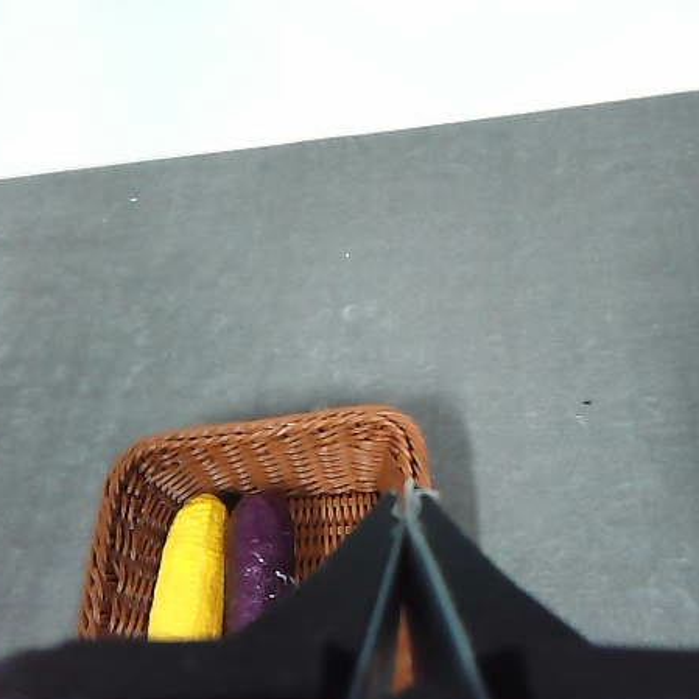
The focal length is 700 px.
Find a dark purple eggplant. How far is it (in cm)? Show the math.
Location: (262, 533)
Edges: (227, 562), (295, 563)
Span in pixels = sqrt((295 - 227)^2 + (563 - 562)^2) = 68 px
Physical span: about 3.9 cm
Distance from the camera = focal length * physical span / span in pixels = 700 * 3.9 / 68 = 40.1 cm
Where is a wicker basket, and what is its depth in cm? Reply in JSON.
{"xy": [333, 460], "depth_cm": 43.3}
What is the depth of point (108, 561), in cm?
39.5
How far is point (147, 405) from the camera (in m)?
0.52
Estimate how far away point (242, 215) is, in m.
0.60
